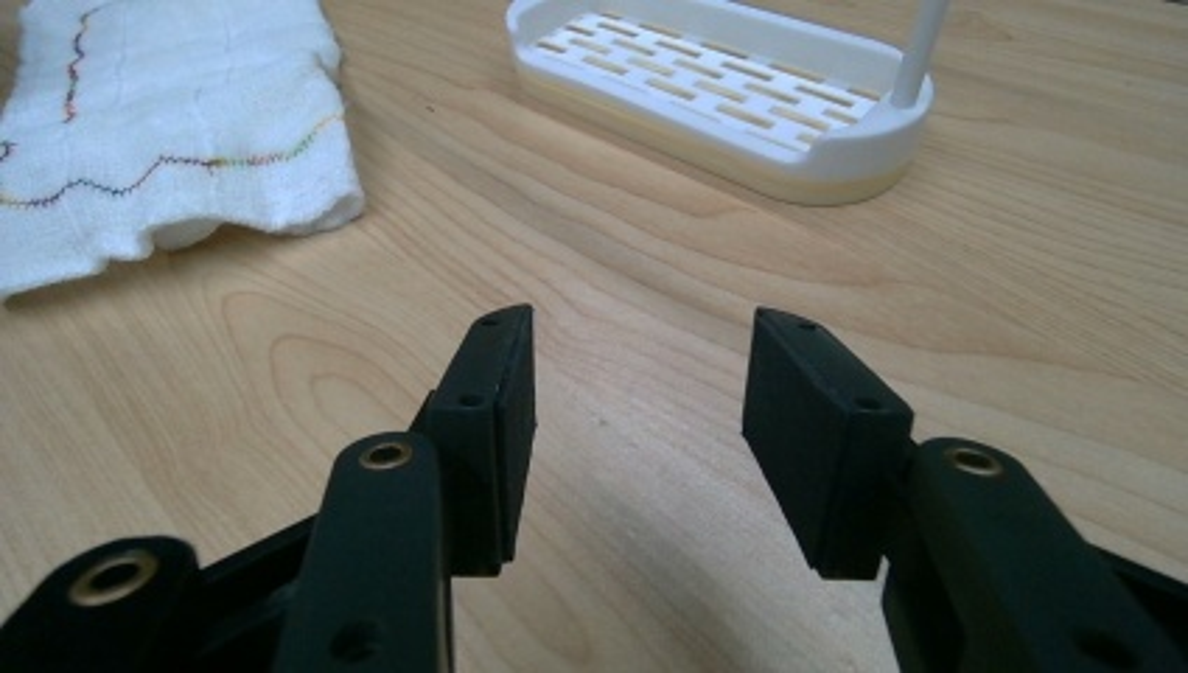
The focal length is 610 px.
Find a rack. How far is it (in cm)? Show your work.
Location: (721, 93)
Edge pixels: (550, 102), (931, 102)
Apparent size = 931 - 550 = 381 px
Real size ≈ 13.5 cm
Distance from the camera = focal length × real size / apparent size = 610 × 13.5 / 381 = 21.6 cm
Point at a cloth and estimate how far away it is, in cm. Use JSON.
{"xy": [155, 119], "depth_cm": 20.8}
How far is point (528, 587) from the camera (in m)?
0.129
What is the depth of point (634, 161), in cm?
21.8
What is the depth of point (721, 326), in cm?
16.8
